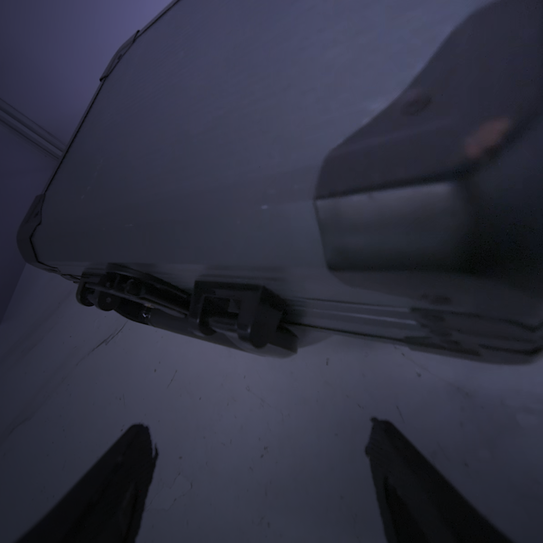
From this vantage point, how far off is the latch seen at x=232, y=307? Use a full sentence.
The distance between the camera and the latch seen at x=232, y=307 comes out to 117 mm.
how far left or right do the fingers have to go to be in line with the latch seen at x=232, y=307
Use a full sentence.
Taken left-right from the claw, the latch seen at x=232, y=307 is located 10 mm to the left.
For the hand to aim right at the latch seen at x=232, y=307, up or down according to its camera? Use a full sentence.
In the wrist camera image, pointing straight at the latch seen at x=232, y=307 requires the gripper to move up.
